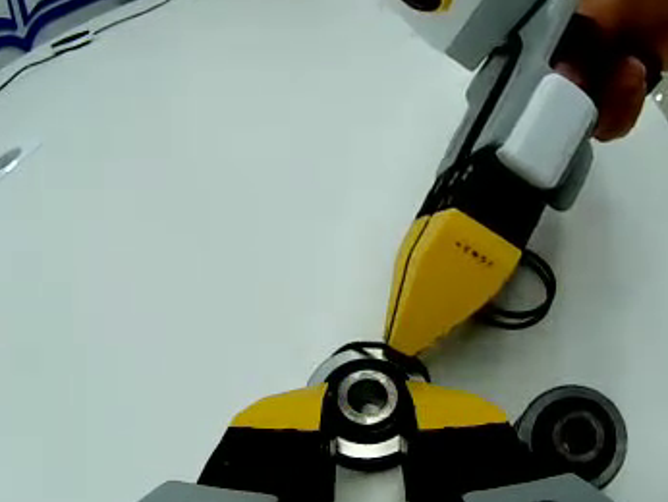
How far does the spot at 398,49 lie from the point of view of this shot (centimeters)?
roughly 39.4 cm
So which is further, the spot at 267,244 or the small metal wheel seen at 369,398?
the spot at 267,244
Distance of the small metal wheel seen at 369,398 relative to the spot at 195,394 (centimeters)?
roughly 6.9 cm
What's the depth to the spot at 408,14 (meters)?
roughly 0.151 m
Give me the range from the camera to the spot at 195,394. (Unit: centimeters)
roughly 15.1 cm
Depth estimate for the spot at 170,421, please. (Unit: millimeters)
roughly 142 mm
